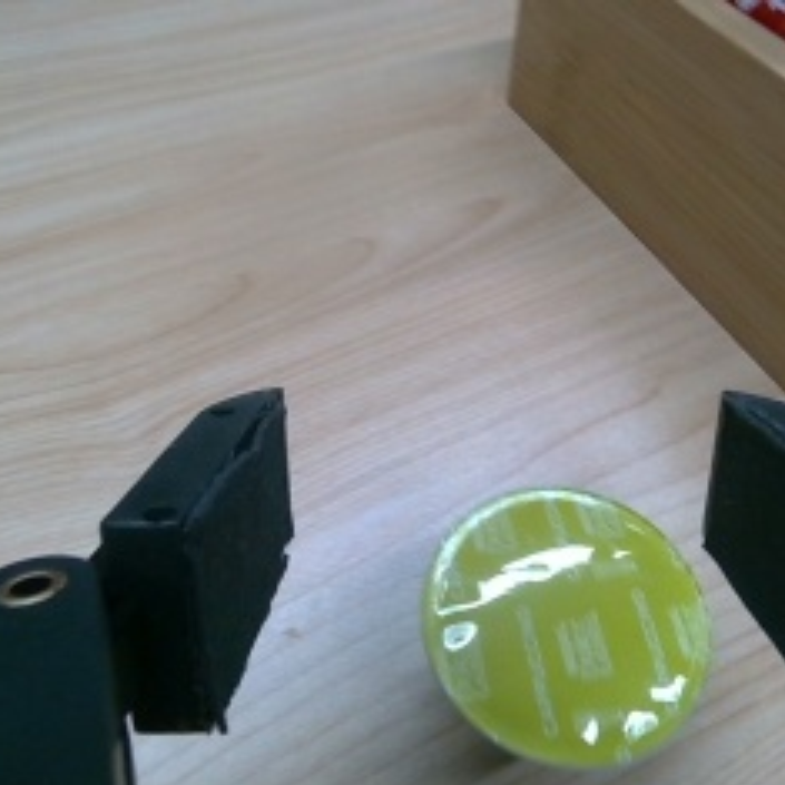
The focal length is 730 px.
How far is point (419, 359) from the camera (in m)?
0.22
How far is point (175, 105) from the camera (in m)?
0.29
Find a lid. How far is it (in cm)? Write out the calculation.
Pixel: (566, 626)
Edge pixels: (425, 629), (706, 629)
Apparent size = 706 - 425 = 281 px
Actual size ~ 5.1 cm
Distance from the camera = focal length * actual size / apparent size = 730 * 5.1 / 281 = 13.2 cm
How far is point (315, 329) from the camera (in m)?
0.22
